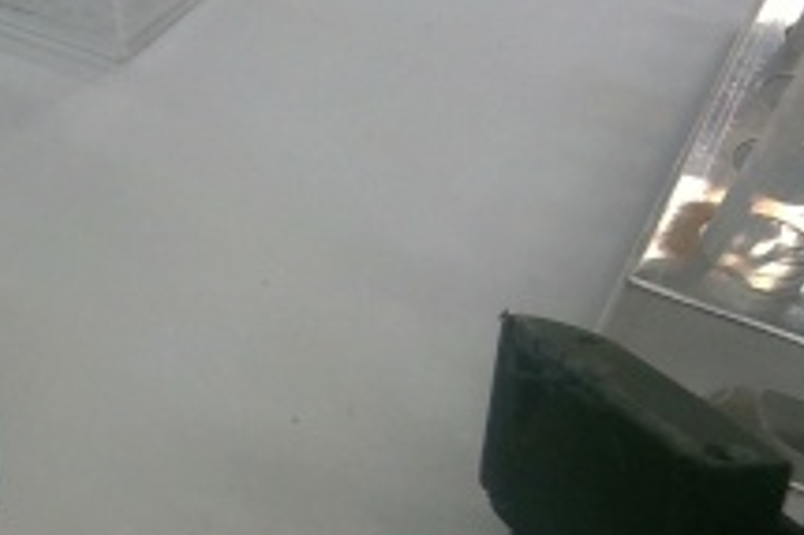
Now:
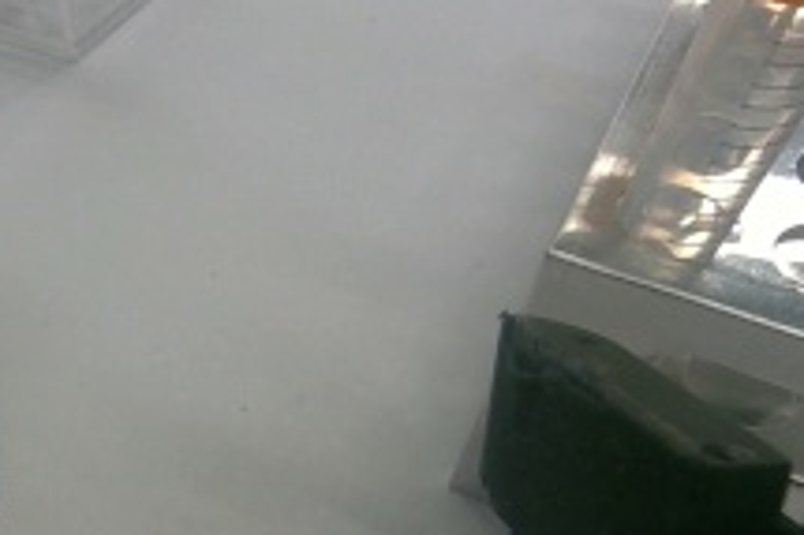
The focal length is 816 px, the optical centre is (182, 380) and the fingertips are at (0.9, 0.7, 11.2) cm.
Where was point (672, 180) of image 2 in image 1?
[759, 210]
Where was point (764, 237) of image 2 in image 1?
out of view
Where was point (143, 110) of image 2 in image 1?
[193, 112]
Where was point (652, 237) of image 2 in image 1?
[734, 267]
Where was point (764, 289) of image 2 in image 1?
out of view
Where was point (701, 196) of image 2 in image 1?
[785, 226]
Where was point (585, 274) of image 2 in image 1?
[665, 304]
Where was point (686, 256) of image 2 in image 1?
[764, 287]
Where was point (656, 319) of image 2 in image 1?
[733, 351]
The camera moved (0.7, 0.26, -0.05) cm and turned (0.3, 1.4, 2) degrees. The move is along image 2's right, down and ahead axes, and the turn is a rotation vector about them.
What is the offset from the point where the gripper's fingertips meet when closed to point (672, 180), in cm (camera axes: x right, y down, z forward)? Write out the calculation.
Match in image 1: (759, 210)
Lens distortion: small
Without the rotation = (759, 210) rotated by (-0.3, -1.4, -2) degrees = (723, 198)
Shift in x = 723 - 672 = 51 px
Pixels from centre = 723 - 182 = 541 px
Depth = (focal length * move right - pixels from centre * move ahead) / shift = (816 * 0.7 - 541 * (-0.05)) / 51 = (571.2 - (-27.05)) / 51 = 598.25 / 51 = 11.7 cm
Right of the camera = (x - centre x) * depth / focal length = (672 - 182) * 11.7 / 816 = 7.0 cm
Down from the camera = (y - centre y) * depth / focal length = (180 - 380) * 11.7 / 816 = -2.9 cm
Offset = (right, down, depth) - fingertips = (7.0, -2.9, 11.7) - (0.9, 0.7, 11.2) = (6.1, -3.6, 0.5) cm
Would the fingertips close on that exact spot? no
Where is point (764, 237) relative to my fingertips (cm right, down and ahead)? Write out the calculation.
Match in image 1: out of view, so can't triangulate
Depth by eye ~ 12.6 cm
Right of the camera = (x - centre x) * depth / focal length = (764 - 182) * 12.6 / 816 = 9.0 cm
Down from the camera = (y - centre y) * depth / focal length = (237 - 380) * 12.6 / 816 = -2.2 cm
Offset = (right, down, depth) - fingertips = (9.0, -2.2, 12.6) - (0.9, 0.7, 11.2) = (8.1, -2.9, 1.4) cm
Would the fingertips close on that exact spot? no
